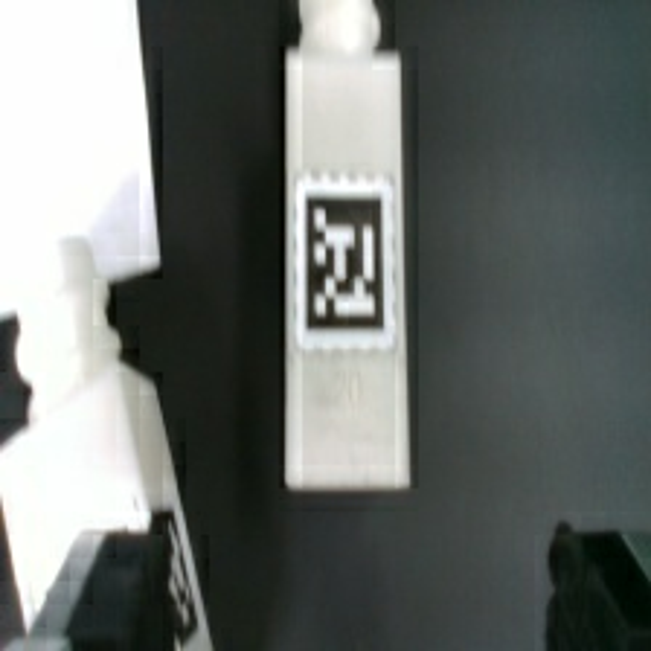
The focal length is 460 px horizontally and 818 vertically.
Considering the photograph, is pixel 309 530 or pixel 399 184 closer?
pixel 399 184

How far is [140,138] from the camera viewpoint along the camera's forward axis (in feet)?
0.485

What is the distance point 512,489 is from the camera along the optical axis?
0.467ft

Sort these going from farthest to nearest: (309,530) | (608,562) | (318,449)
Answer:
(309,530) → (318,449) → (608,562)

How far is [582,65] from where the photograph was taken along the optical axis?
0.159 metres

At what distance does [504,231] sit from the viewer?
0.497 feet

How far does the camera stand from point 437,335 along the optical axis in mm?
146

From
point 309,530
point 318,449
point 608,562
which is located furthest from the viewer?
point 309,530

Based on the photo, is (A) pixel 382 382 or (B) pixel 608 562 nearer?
(B) pixel 608 562

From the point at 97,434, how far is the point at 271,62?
8.5cm

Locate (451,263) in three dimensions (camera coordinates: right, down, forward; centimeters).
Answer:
(4.0, -1.1, 14.9)

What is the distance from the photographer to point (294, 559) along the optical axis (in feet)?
0.447

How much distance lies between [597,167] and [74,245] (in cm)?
16.1

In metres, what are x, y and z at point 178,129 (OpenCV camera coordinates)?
(-0.049, -0.035, 0.149)

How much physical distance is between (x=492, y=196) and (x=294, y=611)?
0.097 meters

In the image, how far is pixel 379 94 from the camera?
120mm

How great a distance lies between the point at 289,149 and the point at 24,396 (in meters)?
0.090

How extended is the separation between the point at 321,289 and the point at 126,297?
0.220 feet

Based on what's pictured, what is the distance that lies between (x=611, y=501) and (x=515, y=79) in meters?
0.083

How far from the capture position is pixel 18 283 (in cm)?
13.9

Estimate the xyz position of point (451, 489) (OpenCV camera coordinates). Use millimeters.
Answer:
(37, 29, 141)

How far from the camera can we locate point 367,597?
136mm
